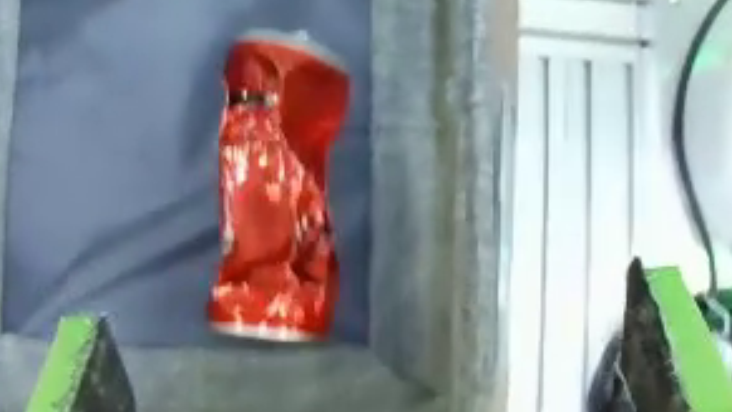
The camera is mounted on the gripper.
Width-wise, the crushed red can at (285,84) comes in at 0.042 meters.
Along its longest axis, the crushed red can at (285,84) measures 0.121 meters.
